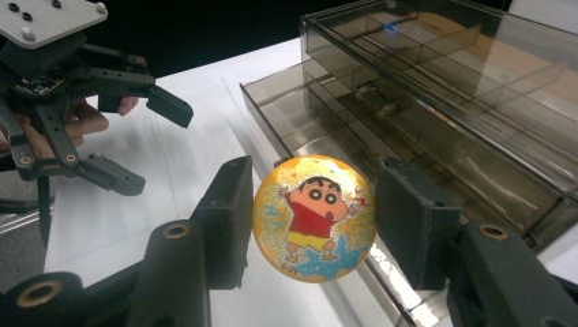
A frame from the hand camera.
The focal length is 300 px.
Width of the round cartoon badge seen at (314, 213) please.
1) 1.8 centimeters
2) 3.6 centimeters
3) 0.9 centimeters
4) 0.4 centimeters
2)
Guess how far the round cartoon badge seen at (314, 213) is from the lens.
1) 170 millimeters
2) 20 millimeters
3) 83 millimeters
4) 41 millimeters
3)
